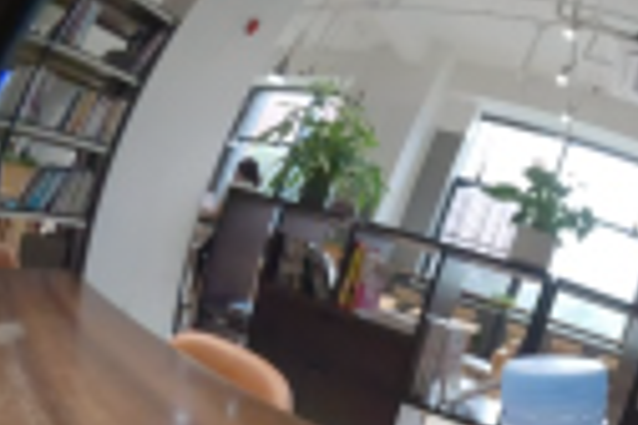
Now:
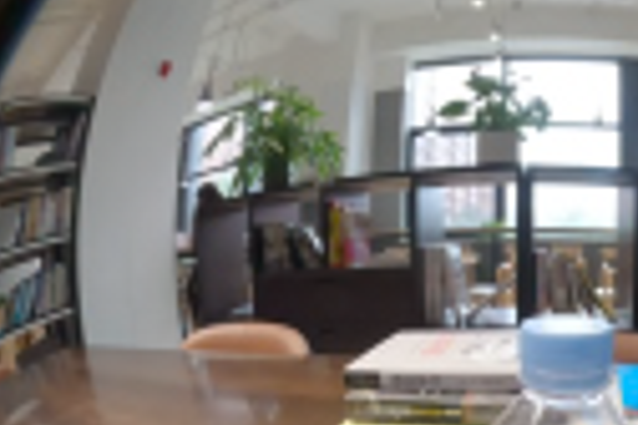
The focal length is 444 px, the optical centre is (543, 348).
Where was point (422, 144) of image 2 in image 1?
[463, 195]
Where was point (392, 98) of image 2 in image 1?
[450, 141]
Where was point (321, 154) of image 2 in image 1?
[364, 186]
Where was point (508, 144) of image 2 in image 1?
[545, 247]
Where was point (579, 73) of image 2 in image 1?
[633, 177]
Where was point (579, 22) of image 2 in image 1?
out of view
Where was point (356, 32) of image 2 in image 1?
[440, 64]
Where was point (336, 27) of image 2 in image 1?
[423, 51]
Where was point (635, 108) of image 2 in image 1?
out of view
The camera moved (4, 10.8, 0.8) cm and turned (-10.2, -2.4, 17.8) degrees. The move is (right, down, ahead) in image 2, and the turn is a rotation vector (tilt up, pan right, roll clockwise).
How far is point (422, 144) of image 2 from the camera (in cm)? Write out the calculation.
Match in image 1: (463, 195)
Lens distortion: too large to triangulate
Depth ≈ 570.7 cm
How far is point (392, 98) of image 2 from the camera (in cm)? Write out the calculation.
Match in image 1: (450, 141)
Lens distortion: too large to triangulate
Depth ≈ 546.0 cm
